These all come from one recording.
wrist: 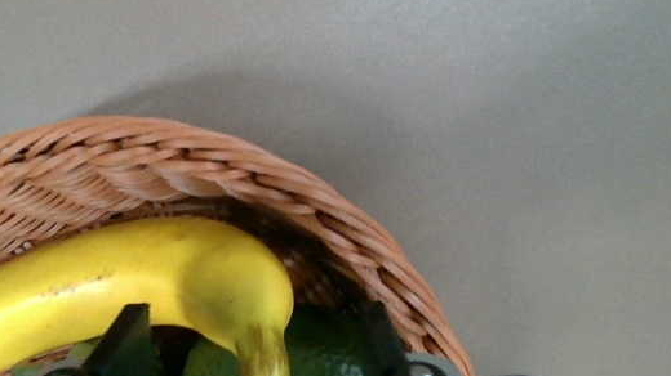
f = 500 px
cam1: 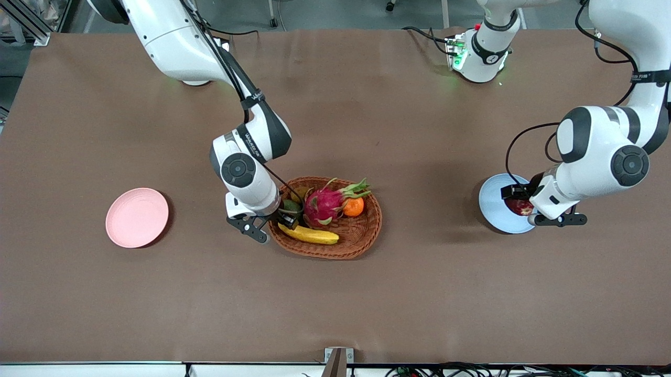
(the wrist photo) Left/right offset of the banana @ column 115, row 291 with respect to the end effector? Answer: left by 51mm
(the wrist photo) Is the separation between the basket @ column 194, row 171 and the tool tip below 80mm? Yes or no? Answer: yes
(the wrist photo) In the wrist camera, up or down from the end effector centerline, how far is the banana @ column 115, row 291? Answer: up by 2mm
